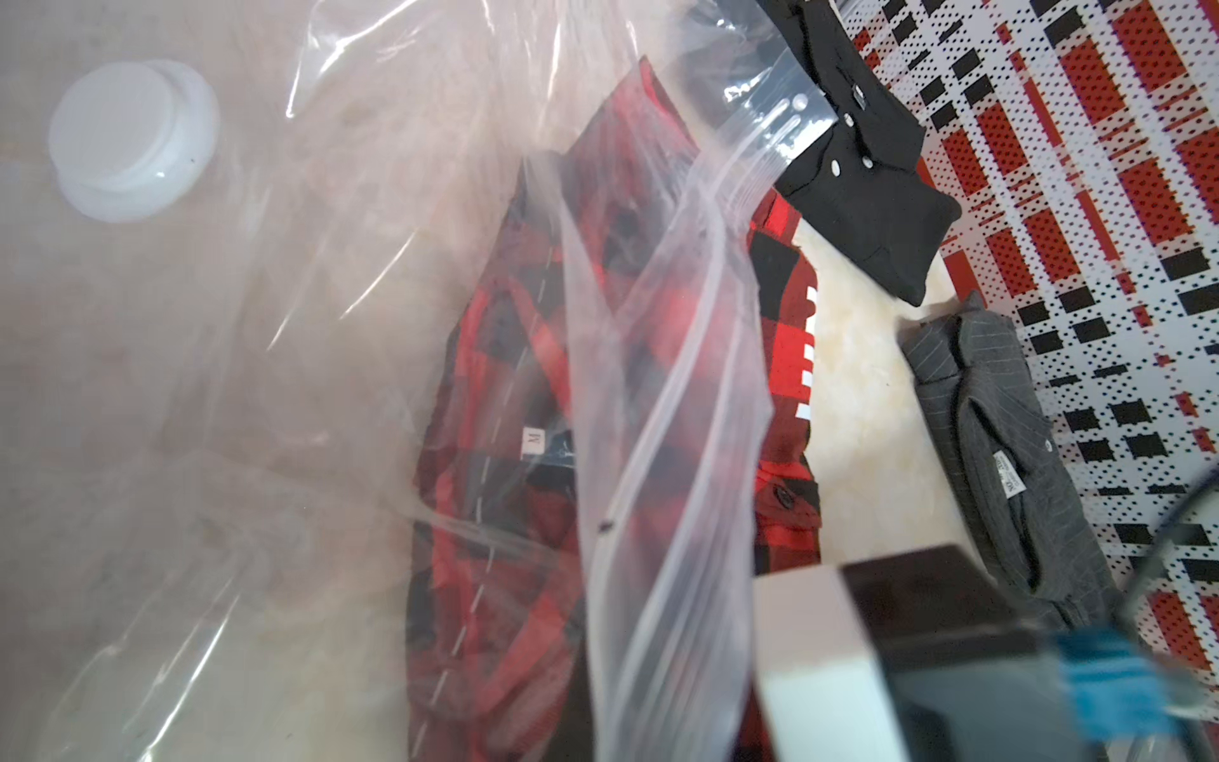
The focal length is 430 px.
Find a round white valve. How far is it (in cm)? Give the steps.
Pixel: (137, 115)
Opposite edges: (129, 62), (139, 218)
Apparent size = √((139 − 129)² + (218 − 62)²) = 156 px
True size ≈ 6.0 cm
Distance from the camera = focal length × true size / apparent size = 430 × 6.0 / 156 = 16.5 cm
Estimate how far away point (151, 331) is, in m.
0.15
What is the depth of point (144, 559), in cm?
13.6
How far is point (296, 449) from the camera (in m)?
0.16
